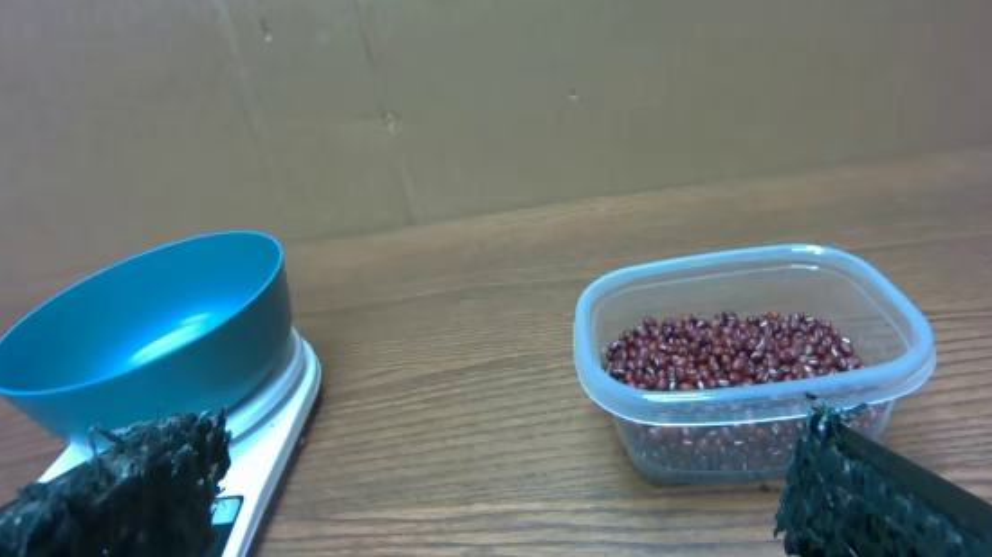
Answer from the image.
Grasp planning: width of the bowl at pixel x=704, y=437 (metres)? roughly 0.150 metres
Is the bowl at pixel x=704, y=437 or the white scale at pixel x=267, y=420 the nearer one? Looks like the bowl.
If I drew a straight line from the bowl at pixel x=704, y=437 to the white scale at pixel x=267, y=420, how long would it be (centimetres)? Somewhere around 25.2 centimetres.
